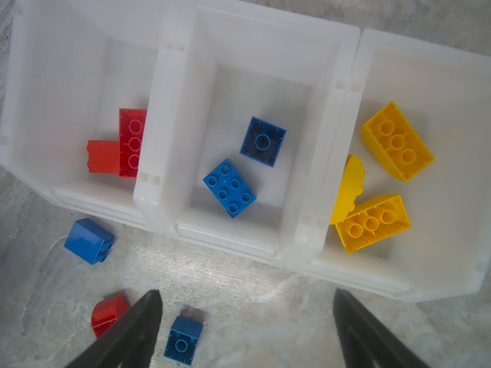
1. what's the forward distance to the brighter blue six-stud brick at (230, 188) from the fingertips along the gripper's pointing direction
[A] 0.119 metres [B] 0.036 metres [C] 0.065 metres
A
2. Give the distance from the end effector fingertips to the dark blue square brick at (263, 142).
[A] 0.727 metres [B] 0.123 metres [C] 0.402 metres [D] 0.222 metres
B
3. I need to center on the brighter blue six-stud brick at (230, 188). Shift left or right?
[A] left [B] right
A
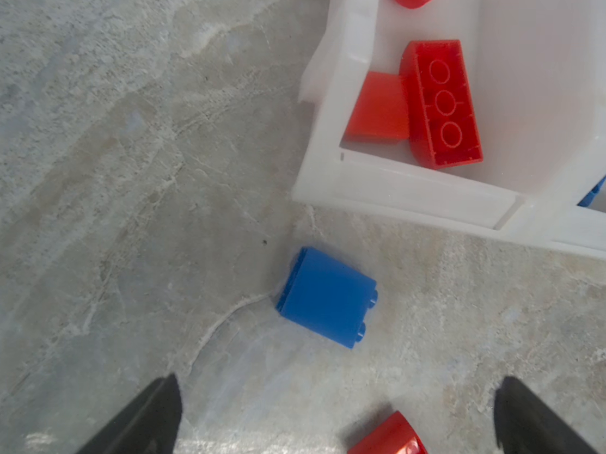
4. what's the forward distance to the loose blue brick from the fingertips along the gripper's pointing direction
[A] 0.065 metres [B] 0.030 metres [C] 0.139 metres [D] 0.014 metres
A
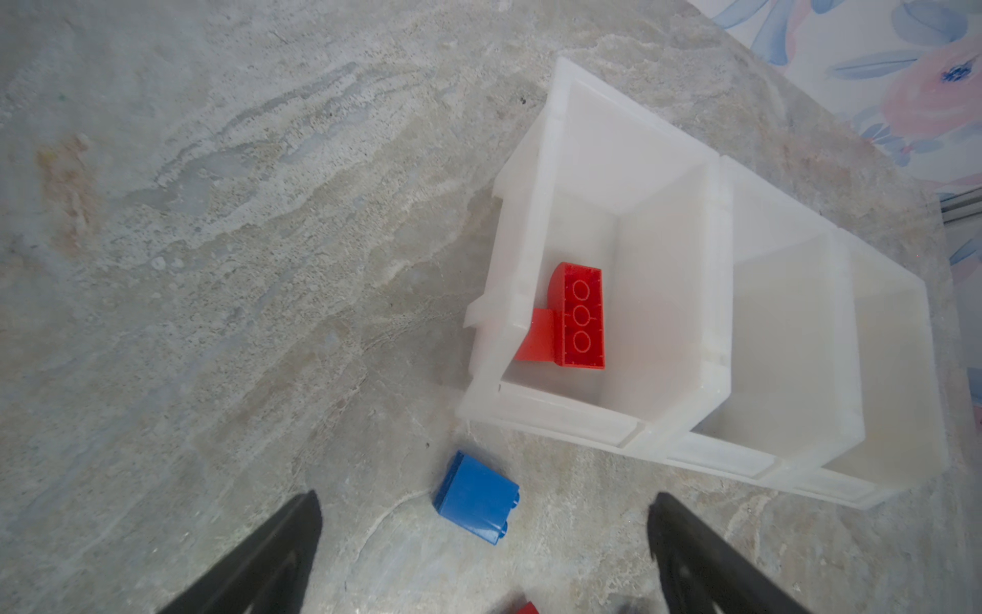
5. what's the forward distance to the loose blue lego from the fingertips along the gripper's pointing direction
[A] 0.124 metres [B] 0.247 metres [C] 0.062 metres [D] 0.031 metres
C
